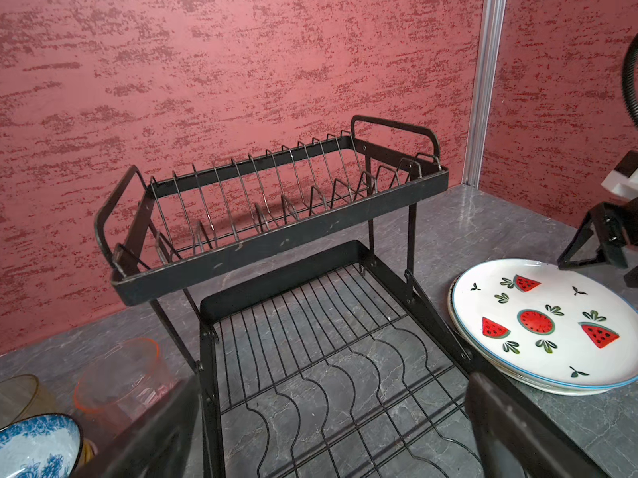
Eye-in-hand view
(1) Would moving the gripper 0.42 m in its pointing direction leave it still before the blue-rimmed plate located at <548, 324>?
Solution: nope
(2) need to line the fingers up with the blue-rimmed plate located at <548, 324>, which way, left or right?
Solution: Right, I think.
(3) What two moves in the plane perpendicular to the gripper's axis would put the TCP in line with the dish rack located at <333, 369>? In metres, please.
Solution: The in-plane displacement from the gripper axis to the dish rack located at <333, 369> amounts to 0.005 m right and 0.209 m down.
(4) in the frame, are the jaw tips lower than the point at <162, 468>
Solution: Nope.
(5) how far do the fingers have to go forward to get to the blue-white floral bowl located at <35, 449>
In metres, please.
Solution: About 0.087 m, forward only.
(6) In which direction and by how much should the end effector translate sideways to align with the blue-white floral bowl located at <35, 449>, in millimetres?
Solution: Roughly 281 mm left for the blue-white floral bowl located at <35, 449>.
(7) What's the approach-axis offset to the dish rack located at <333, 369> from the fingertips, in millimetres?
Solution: Still 177 mm.
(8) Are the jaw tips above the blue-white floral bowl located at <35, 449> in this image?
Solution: Yep.
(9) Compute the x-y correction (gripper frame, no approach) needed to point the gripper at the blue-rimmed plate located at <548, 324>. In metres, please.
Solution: The in-plane displacement from the gripper axis to the blue-rimmed plate located at <548, 324> amounts to 0.289 m right and 0.167 m down.
